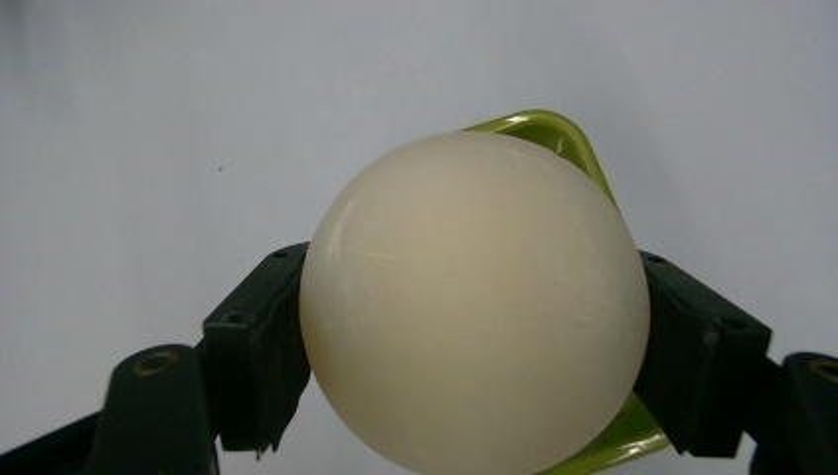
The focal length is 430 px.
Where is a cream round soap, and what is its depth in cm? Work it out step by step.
Pixel: (475, 299)
Edge pixels: (301, 303), (647, 303)
Size in the image = 647 - 301 = 346 px
True size ≈ 6.3 cm
Distance = focal length × true size / size in the image = 430 × 6.3 / 346 = 7.8 cm
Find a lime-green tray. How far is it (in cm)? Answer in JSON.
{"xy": [633, 438], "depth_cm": 14.2}
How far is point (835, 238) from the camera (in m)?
0.187
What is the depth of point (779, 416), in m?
0.061
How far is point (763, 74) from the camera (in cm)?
20.7
